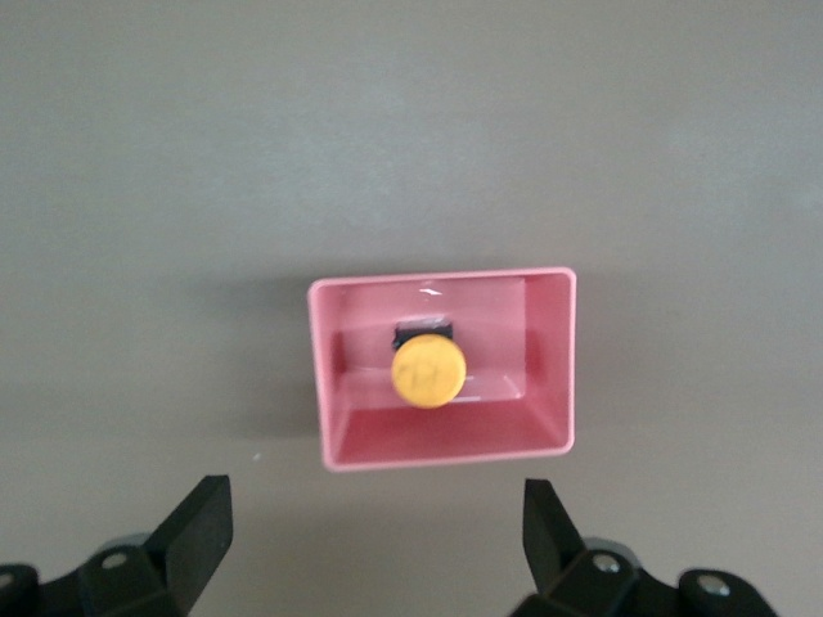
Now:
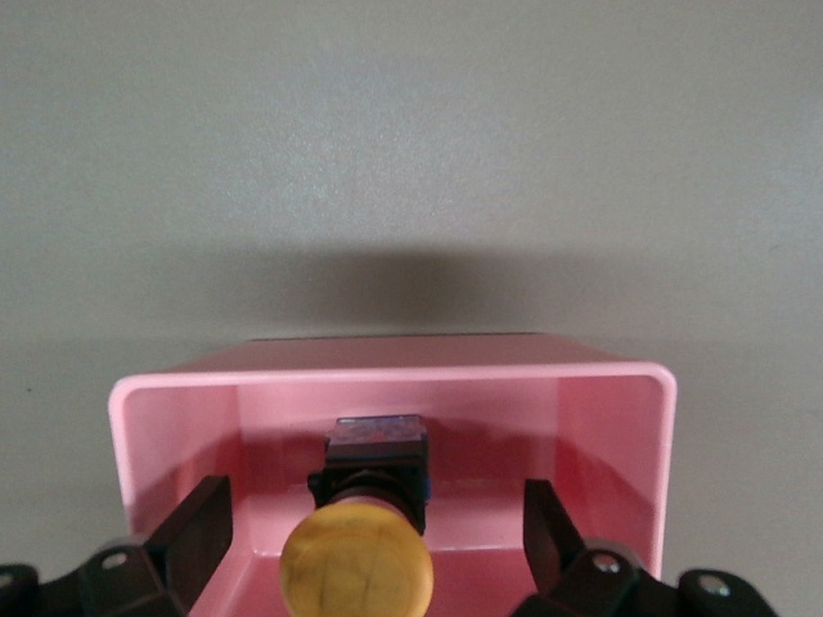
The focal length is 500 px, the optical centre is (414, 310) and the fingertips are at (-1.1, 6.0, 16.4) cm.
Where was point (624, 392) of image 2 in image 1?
[555, 288]
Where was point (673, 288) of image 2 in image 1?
[589, 241]
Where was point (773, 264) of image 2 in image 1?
[646, 225]
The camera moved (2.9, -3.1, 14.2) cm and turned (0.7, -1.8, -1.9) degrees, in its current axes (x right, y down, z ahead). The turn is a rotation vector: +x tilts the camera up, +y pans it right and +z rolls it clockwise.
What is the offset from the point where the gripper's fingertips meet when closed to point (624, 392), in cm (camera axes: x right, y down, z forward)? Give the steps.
Match in image 1: (555, 288)
Lens distortion: small
Corrected for the turn = (555, 288) rotated by (-0.7, 1.8, 1.9) degrees = (573, 299)
Parallax in y = 299 - 392 = -93 px
Pixels from centre = 299 - 310 = -11 px
Depth = (focal length × move down - pixels from centre × move ahead) / parallax = (500 × (-3.1) - (-11) × 14.2) / (-93) = (-1550 - (-156.2)) / (-93) = -1393.8 / (-93) = 15.0 cm
Right of the camera = (x - centre x) × depth / focal length = (624 - 414) × 15.0 / 500 = 6.3 cm
Down from the camera = (y - centre y) × depth / focal length = (392 - 310) × 15.0 / 500 = 2.5 cm
Offset = (right, down, depth) - fingertips = (6.3, 2.5, 15.0) - (-1.1, 6.0, 16.4) = (7.4, -3.5, -1.4) cm
Between the fingers? no
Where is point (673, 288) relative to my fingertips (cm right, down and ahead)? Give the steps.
Match in image 1: (589, 241)
Lens distortion: small
Corrected for the turn = (589, 241) rotated by (-0.7, 1.8, 1.9) degrees = (609, 253)
Parallax in x = 609 - 673 = -64 px
Pixels from centre = 609 - 414 = 195 px
Depth = (focal length × move right - pixels from centre × move ahead) / parallax = (500 × 2.9 - 195 × 14.2) / (-64) = (1450 - 2769) / (-64) = -1319 / (-64) = 20.6 cm
Right of the camera = (x - centre x) × depth / focal length = (673 - 414) × 20.6 / 500 = 10.7 cm
Down from the camera = (y - centre y) × depth / focal length = (288 - 310) × 20.6 / 500 = -0.9 cm
Offset = (right, down, depth) - fingertips = (10.7, -0.9, 20.6) - (-1.1, 6.0, 16.4) = (11.8, -6.9, 4.2) cm
Between the fingers? no
